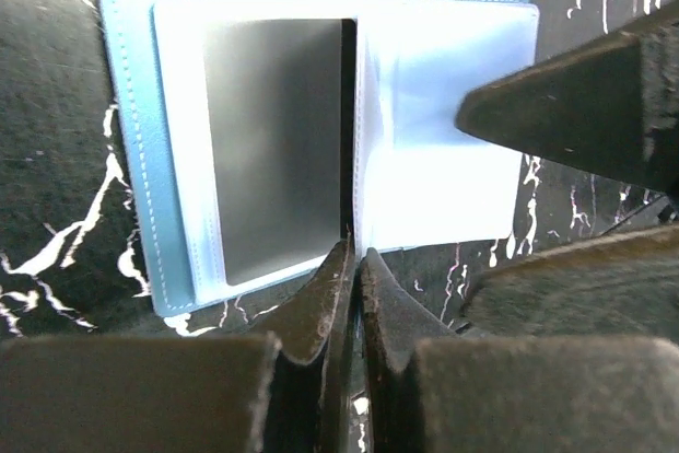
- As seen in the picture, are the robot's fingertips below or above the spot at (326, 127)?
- below
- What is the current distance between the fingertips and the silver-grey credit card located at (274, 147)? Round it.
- 0.05 m
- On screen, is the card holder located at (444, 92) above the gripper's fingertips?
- yes
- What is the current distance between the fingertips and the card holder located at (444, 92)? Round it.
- 0.08 m
